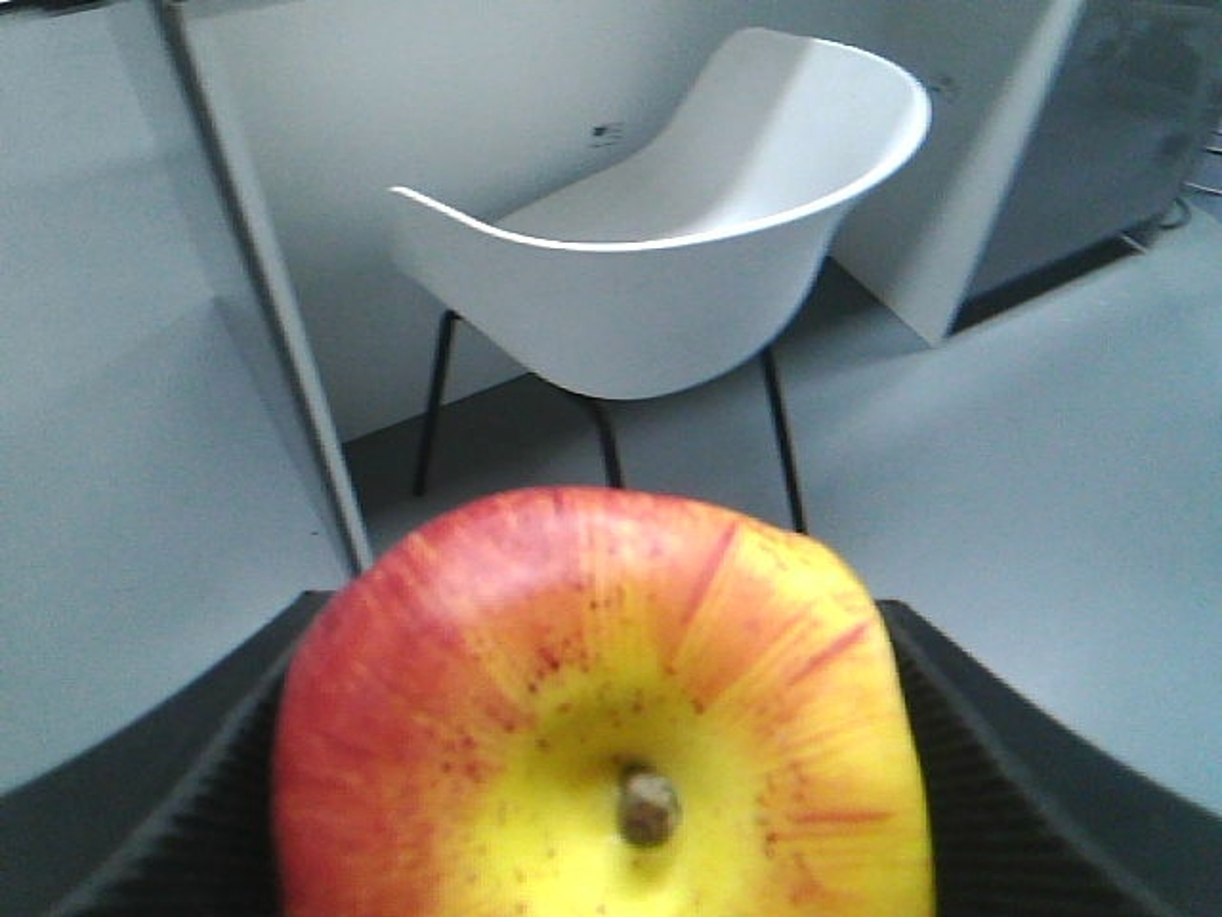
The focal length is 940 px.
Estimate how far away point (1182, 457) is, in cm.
167.6
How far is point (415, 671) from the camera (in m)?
0.09
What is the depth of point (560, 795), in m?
0.09
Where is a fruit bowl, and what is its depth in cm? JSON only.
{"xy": [1028, 803], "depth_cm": 7.8}
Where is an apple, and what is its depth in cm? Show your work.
Pixel: (596, 702)
Endpoints: (283, 702), (902, 702)
Span in pixels = 902 - 283 = 619 px
Real span: about 6.2 cm
Distance = focal length * real span / span in pixels = 940 * 6.2 / 619 = 9.4 cm
